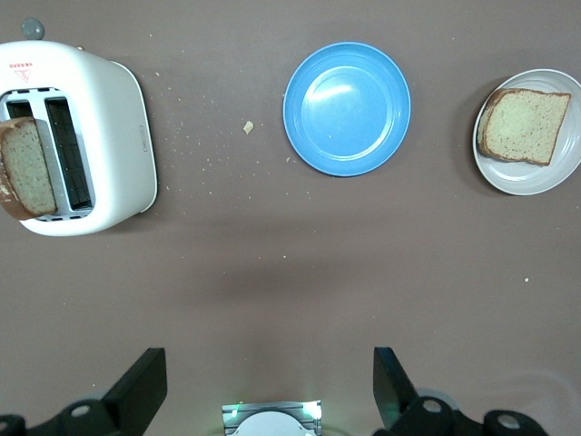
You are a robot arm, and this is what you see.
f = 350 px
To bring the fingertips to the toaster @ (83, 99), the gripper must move 226 mm to the left, 179 mm up and 244 mm forward.
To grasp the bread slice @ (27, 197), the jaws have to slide left.
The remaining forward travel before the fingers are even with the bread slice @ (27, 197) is 213 mm.
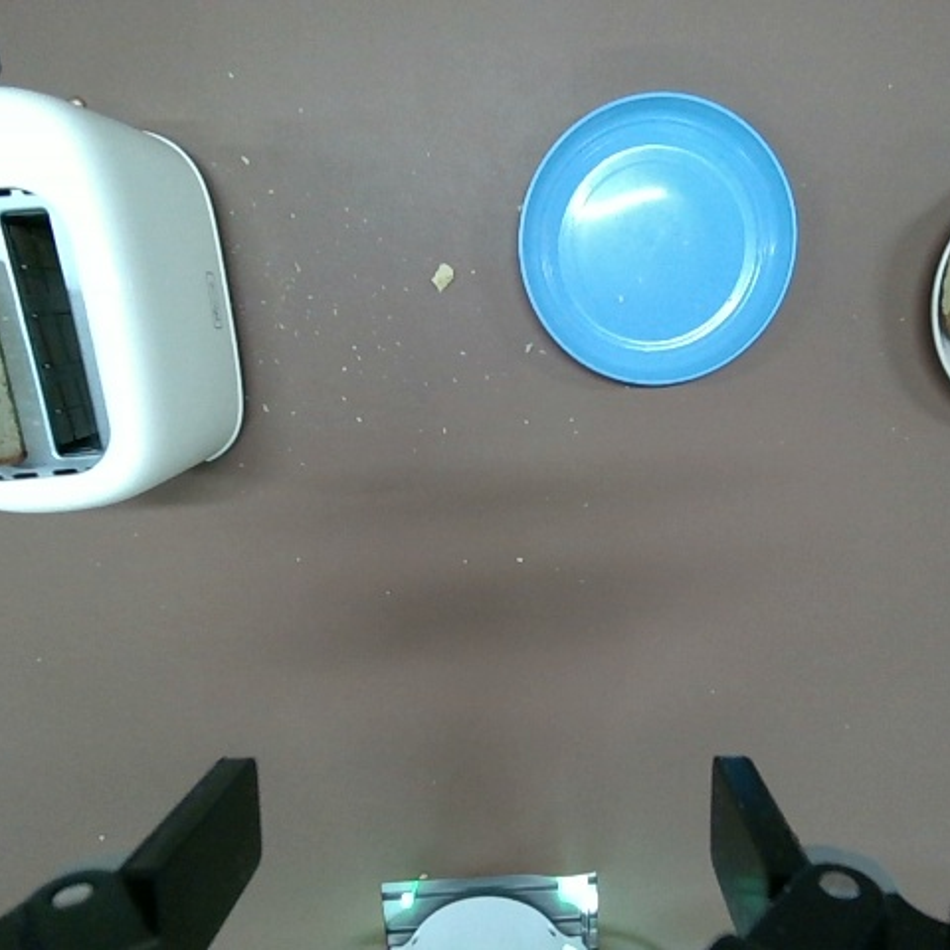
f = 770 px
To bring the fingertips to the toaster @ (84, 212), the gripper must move 223 mm to the left, 181 mm up and 244 mm forward.
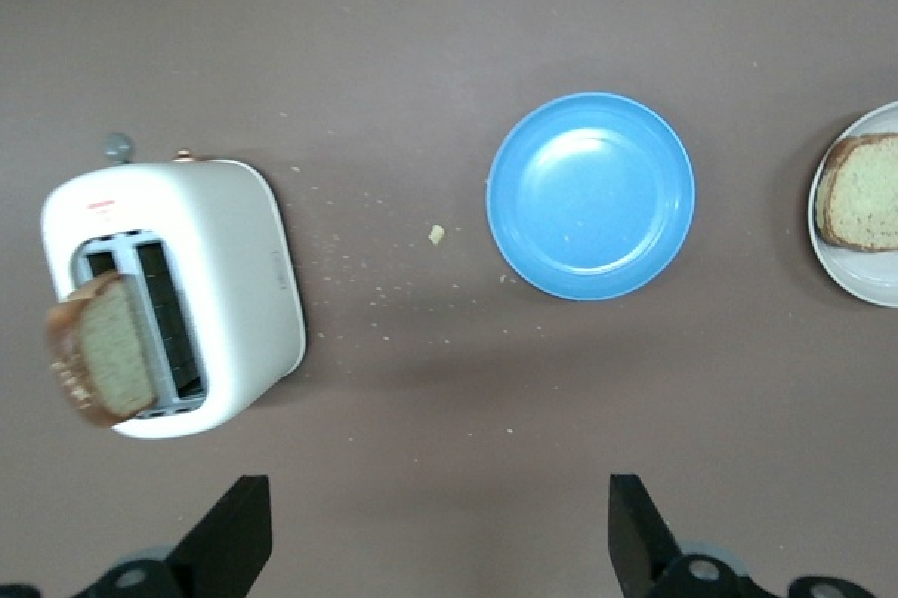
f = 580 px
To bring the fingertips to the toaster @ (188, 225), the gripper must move 213 mm to the left, 72 mm up and 281 mm forward.
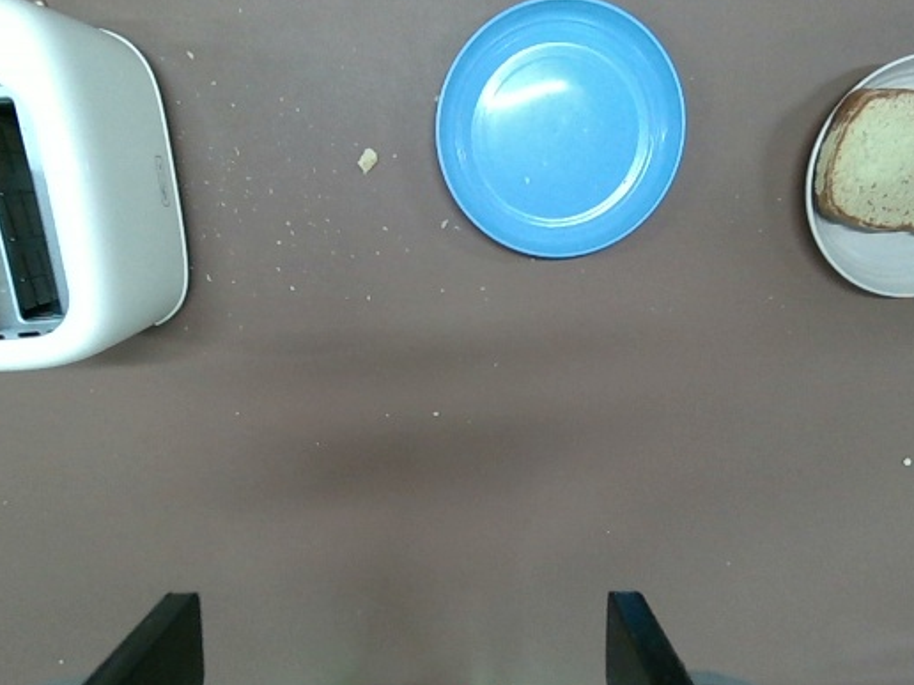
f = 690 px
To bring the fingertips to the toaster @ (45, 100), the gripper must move 223 mm to the left, 184 mm up and 243 mm forward.
